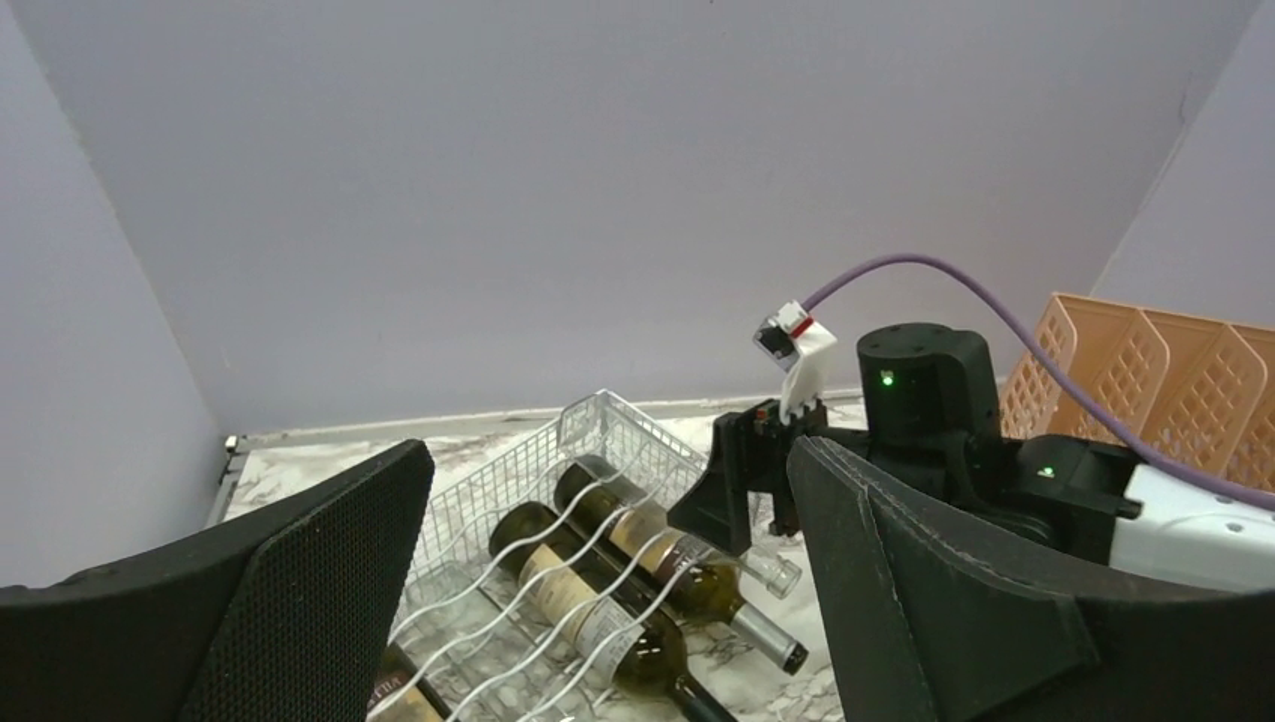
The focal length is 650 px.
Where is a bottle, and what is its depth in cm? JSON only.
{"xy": [639, 661], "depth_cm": 53.8}
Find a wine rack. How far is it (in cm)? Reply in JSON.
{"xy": [502, 665], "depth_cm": 59.1}
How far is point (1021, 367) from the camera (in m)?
0.70
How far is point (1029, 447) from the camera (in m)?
0.38
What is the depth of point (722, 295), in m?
0.81
